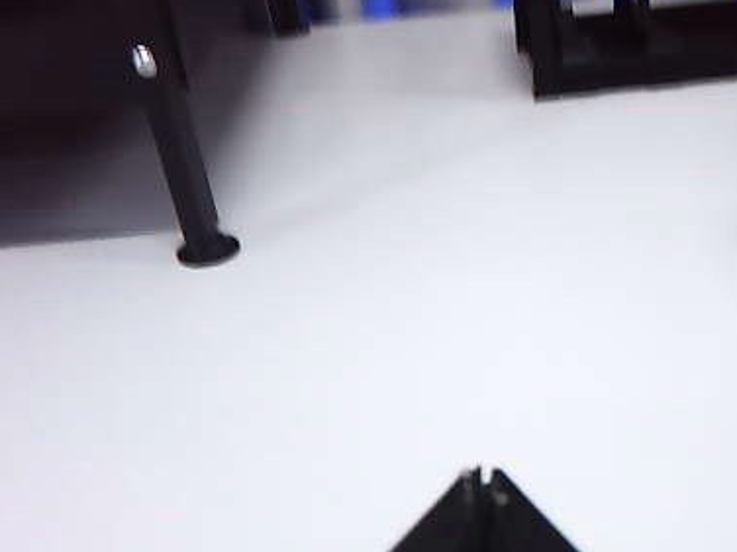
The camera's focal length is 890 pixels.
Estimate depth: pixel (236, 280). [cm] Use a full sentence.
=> Pixel (236, 280) lies at roughly 40.9 cm from the camera.
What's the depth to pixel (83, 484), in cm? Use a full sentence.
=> From the lens, pixel (83, 484) is about 30.5 cm away.
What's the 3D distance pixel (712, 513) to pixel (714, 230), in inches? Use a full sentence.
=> From pixel (712, 513) to pixel (714, 230) it is 7.0 in.
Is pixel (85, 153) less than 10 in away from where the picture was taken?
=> no
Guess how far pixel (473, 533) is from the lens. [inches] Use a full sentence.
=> Pixel (473, 533) sits 4.2 in from the camera.
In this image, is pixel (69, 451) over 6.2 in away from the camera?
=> yes
